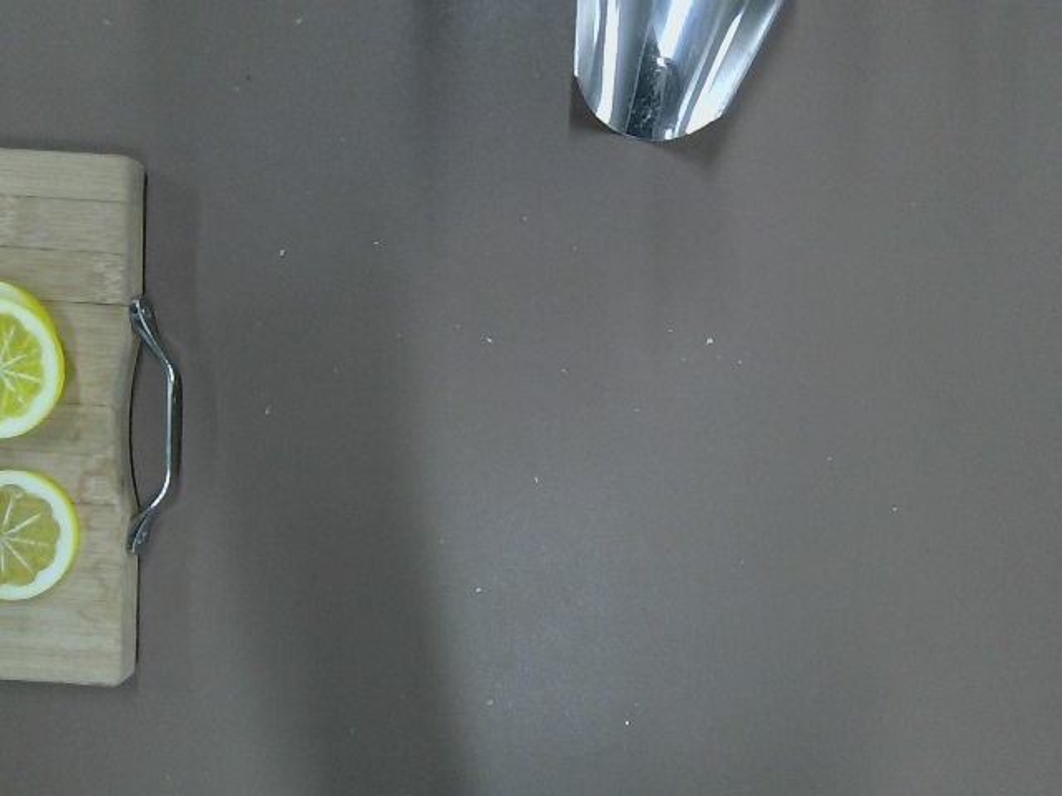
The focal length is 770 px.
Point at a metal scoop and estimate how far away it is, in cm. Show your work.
Location: (661, 65)
Endpoints: (574, 70), (747, 70)
Size in pixels = 747 - 574 = 173 px
Actual size ≈ 7.4 cm
Distance from the camera = focal length · actual size / size in pixels = 770 · 7.4 / 173 = 32.9 cm
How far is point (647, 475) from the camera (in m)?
0.365
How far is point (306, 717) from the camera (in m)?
0.372
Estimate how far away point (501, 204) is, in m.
0.354
